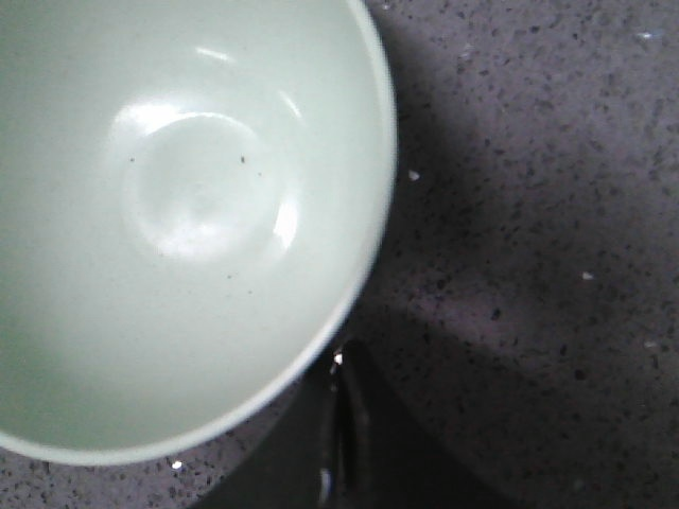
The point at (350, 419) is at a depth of 3.6 inches.
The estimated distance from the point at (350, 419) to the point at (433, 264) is 2.9 inches.
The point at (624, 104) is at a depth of 6.0 inches.
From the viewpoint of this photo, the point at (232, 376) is 5.0 inches away.
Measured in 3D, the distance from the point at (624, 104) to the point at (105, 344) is 6.3 inches.
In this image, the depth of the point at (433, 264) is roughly 6.1 inches.
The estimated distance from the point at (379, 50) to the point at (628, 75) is 3.5 inches.
